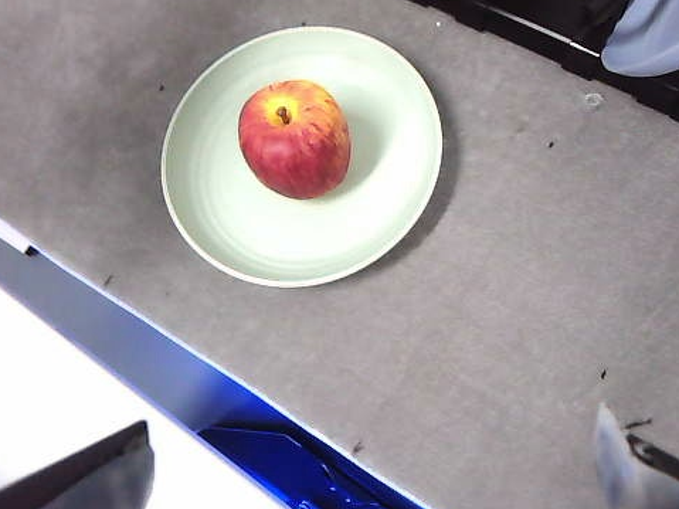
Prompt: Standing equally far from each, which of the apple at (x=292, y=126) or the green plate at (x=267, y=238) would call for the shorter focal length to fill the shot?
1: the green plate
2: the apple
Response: 1

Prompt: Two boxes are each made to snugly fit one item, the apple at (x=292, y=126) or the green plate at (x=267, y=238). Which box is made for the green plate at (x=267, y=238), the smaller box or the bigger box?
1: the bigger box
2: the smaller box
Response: 1

